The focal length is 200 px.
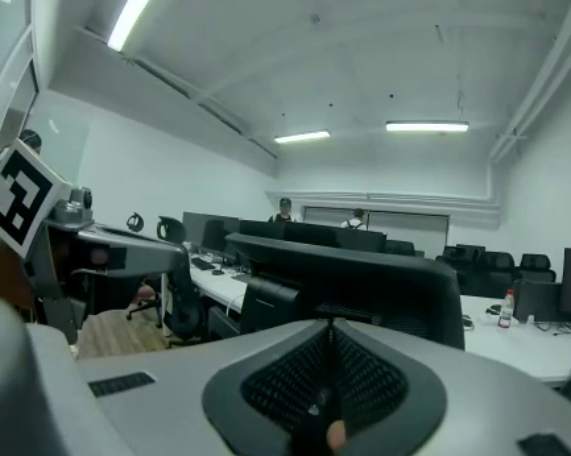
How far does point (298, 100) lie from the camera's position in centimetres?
336.0

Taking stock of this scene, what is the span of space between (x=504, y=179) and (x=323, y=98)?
375.7cm

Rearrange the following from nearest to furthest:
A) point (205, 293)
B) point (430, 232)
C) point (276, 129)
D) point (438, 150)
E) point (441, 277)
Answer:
1. point (441, 277)
2. point (205, 293)
3. point (438, 150)
4. point (430, 232)
5. point (276, 129)

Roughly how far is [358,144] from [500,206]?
3311mm

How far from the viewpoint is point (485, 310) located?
2.820 feet

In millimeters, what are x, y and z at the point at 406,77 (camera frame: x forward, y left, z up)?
(2057, -1599, 2189)

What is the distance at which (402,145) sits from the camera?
3499mm

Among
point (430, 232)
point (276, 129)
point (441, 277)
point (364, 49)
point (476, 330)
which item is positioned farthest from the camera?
point (276, 129)

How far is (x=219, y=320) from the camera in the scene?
350 millimetres

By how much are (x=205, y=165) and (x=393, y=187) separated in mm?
3986

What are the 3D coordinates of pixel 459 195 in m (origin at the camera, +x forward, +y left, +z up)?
(2.740, -3.149, 0.604)

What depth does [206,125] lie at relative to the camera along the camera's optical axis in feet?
13.32

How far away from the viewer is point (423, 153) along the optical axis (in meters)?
3.23

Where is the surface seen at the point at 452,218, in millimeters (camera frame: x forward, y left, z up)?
(3126, -3356, 194)

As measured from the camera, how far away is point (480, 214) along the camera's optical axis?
2739mm

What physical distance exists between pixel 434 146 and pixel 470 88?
149.2 centimetres

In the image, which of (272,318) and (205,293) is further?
(205,293)

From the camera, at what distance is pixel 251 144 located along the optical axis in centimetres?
503.7

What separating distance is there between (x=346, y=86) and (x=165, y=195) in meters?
3.65

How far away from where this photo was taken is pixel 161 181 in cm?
349.8

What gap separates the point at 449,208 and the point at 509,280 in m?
2.29

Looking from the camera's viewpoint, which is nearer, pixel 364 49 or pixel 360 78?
pixel 364 49
